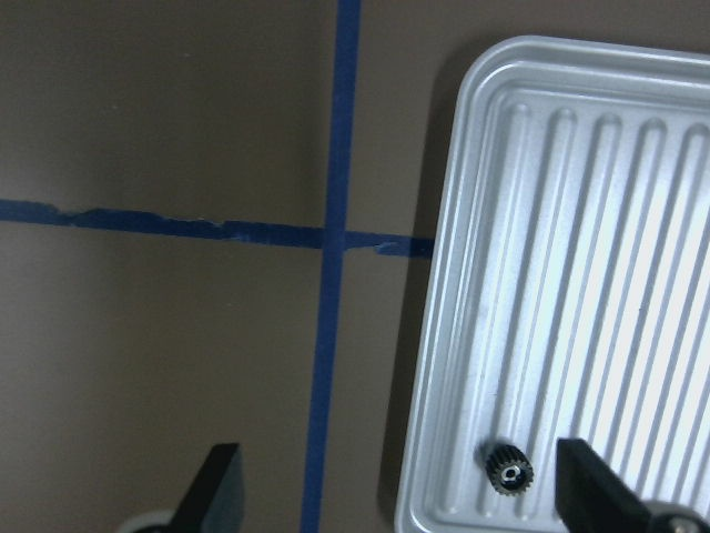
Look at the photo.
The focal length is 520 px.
depth from camera for the ribbed metal tray at 576,279
24.5 centimetres.

depth from camera for the spot at pixel 178,455
26.9 centimetres.

depth from camera for the spot at pixel 497,123
22.9 centimetres.

